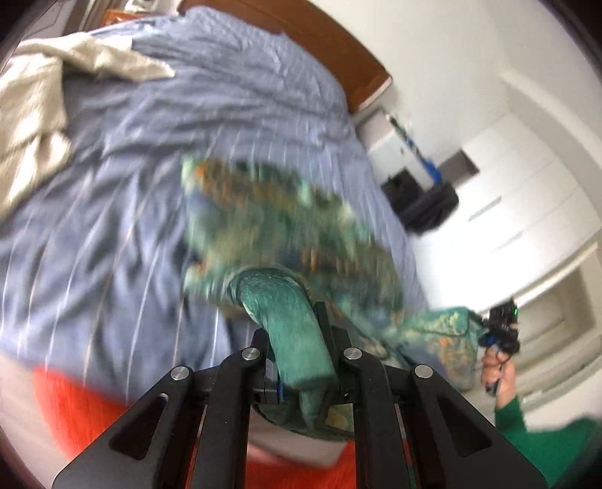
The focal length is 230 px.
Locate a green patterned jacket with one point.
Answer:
[285,229]

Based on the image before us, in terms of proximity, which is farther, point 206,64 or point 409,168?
point 409,168

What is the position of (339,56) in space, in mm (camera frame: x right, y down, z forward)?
(310, -1520, 1330)

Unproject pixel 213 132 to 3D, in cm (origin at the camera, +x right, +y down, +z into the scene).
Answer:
(-18.4, -25.0, 42.3)

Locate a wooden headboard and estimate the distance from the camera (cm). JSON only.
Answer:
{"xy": [338, 60], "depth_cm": 135.9}

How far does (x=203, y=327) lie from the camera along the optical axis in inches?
9.46

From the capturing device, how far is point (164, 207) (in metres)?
0.28

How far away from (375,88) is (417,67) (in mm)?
536

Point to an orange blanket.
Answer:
(82, 410)

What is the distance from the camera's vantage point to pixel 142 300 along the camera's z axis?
0.21 metres

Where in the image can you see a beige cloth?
(41, 98)

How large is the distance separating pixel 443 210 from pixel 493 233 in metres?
0.62

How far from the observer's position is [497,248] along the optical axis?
1.71 m

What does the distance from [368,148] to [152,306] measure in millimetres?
2023

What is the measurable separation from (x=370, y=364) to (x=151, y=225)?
29.7 cm

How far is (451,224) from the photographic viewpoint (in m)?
2.18

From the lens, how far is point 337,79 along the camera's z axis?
1500 mm

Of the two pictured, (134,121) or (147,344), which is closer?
(147,344)

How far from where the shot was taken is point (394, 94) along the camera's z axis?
68.17 inches

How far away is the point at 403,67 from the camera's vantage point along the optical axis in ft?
4.81

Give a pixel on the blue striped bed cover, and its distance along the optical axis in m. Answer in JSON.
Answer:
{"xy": [112, 210], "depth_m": 0.220}

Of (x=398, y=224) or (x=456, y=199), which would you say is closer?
(x=398, y=224)
